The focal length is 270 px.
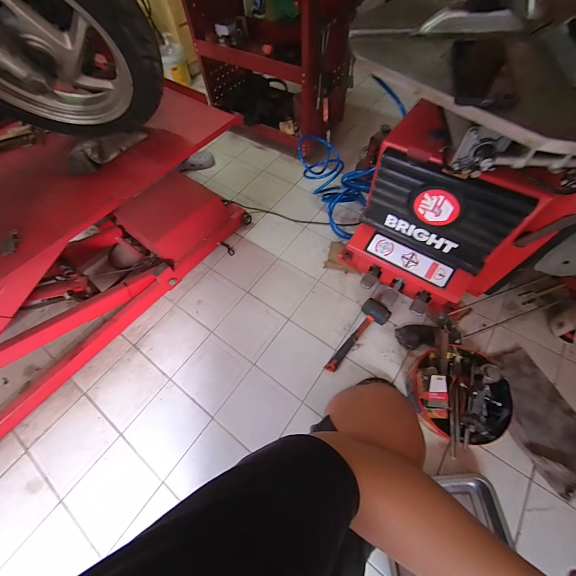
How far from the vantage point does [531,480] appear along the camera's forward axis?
0.719 m

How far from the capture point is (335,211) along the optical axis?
119.3 cm

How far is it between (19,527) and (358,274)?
124.6cm

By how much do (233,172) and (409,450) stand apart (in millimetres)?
1407

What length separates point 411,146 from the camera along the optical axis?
1.940 ft

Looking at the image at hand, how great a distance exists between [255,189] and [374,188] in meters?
0.772

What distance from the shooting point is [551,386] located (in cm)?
80.5

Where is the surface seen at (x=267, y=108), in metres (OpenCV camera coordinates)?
(-0.113, -0.976, 1.441)

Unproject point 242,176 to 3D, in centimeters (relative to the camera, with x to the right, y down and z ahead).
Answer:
(-23.7, -57.5, 136.9)

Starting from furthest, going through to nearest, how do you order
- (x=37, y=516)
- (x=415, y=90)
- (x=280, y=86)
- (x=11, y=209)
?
(x=280, y=86), (x=37, y=516), (x=11, y=209), (x=415, y=90)

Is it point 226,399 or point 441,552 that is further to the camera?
point 226,399

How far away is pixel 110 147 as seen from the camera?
2.321 ft

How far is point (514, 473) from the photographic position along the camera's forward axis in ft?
2.290

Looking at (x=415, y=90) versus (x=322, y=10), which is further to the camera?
(x=322, y=10)

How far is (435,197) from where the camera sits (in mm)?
616

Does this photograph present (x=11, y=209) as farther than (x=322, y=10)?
No

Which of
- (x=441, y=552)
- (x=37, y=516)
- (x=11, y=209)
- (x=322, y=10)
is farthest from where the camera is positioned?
(x=322, y=10)

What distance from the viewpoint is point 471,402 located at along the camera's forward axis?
2.424 ft

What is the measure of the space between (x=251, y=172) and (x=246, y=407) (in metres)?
1.122

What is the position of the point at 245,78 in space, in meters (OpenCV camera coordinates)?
(-0.260, -1.267, 1.598)

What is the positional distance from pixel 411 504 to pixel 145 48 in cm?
86.1

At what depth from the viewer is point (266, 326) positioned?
0.960m

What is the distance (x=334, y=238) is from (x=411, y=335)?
47.7 centimetres
